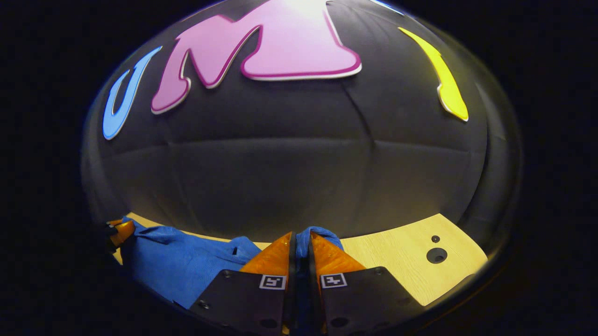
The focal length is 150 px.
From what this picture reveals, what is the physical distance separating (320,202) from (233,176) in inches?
5.45

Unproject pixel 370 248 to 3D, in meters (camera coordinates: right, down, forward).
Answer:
(0.134, 0.165, 0.225)

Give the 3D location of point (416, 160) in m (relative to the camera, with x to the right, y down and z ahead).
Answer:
(0.191, -0.021, 0.190)

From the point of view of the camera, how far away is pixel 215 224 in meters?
0.248

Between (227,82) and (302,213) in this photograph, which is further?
(302,213)

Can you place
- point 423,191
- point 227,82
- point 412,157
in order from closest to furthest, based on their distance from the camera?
point 227,82 → point 412,157 → point 423,191

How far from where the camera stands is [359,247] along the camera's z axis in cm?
23.5

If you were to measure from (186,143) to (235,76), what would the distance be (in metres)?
0.138

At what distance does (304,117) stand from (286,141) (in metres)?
0.041

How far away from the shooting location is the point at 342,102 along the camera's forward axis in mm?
163

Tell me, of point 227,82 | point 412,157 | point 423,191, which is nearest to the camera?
point 227,82

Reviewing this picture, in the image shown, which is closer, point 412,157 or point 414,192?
point 412,157

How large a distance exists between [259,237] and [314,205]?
13.5 centimetres

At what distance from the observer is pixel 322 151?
190 millimetres

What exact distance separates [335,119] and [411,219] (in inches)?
11.35

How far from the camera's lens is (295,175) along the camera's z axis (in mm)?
203

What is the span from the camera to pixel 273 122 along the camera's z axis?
0.176 metres

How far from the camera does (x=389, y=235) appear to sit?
245mm

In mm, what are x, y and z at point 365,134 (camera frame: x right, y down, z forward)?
(86, -55, 179)

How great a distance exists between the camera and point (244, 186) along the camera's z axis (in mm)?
212

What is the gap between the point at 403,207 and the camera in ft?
0.745

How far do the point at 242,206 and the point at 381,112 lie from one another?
26.5cm

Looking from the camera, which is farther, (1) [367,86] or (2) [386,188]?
(2) [386,188]
